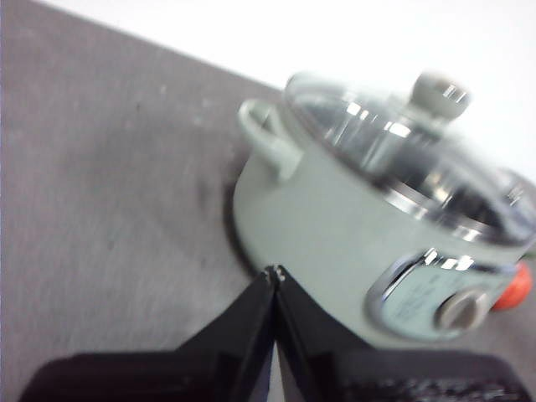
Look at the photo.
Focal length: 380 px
In the direction the gripper is pointing, how far off is the pot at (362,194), in millimetres?
=> 113
Are you pointing at the pot closely enough that the miss is under 40 mm? Write 1 for yes and 0 for no.
=> 0
